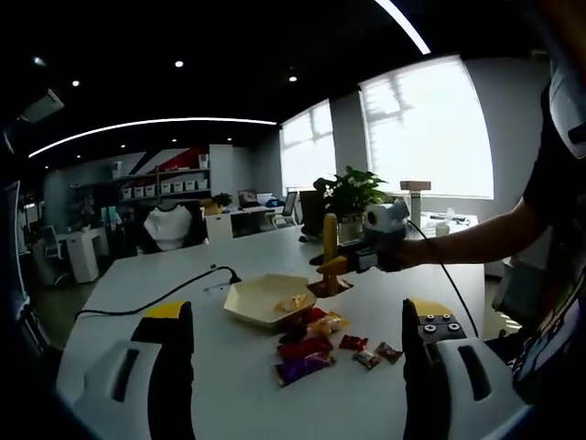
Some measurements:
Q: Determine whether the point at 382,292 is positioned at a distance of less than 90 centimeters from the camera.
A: yep
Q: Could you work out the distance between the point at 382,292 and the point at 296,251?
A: 44.8 centimeters
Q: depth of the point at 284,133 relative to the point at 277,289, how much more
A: Around 359.9 centimeters, I think.
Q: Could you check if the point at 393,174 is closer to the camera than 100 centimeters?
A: nope
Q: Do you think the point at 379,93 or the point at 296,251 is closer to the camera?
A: The nearer one is the point at 296,251.
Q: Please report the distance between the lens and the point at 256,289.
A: About 46.7 centimeters from the camera.
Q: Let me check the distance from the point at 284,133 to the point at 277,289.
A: approx 417.3 centimeters
